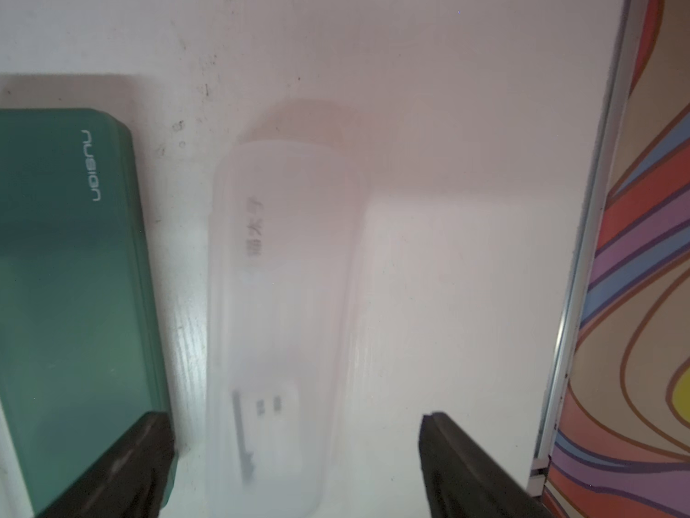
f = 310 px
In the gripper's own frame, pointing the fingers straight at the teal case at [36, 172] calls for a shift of 11.2 centimeters left and 5.9 centimeters up.
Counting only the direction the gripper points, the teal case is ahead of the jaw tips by 6.6 centimeters.
